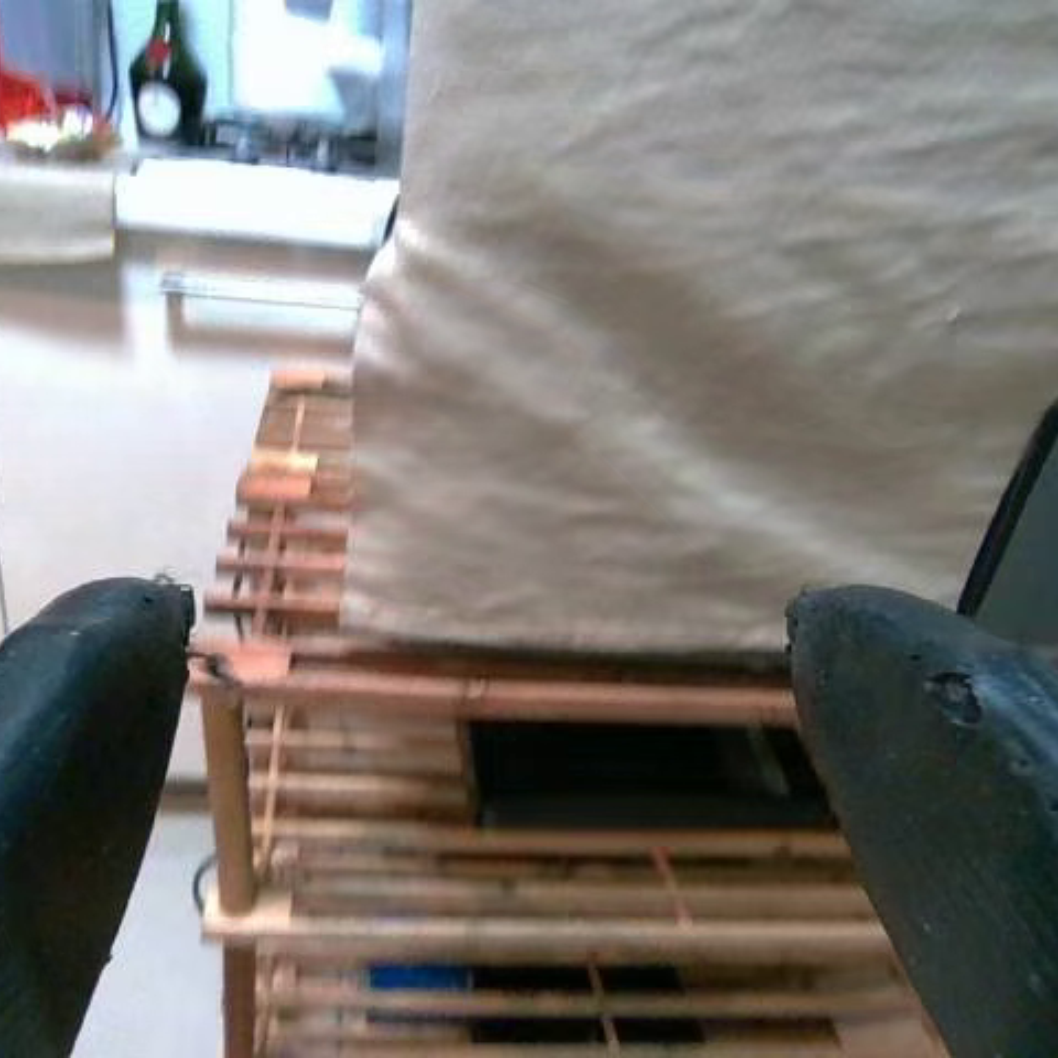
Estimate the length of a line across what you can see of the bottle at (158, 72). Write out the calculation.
Real size ≈ 9.1 cm
Endpoints: (131, 72), (201, 72)
Size in pixels = 201 − 131 = 70 px
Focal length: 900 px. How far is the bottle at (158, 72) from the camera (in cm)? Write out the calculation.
Distance = focal length × real size ÷ size in pixels = 900 × 9.1 ÷ 70 = 117.0 cm
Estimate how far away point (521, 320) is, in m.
0.385
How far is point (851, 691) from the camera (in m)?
0.087
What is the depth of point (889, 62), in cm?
34.2
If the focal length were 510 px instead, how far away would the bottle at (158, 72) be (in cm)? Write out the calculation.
Distance = focal length × real size ÷ size in pixels = 510 × 9.1 ÷ 70 = 66.3 cm
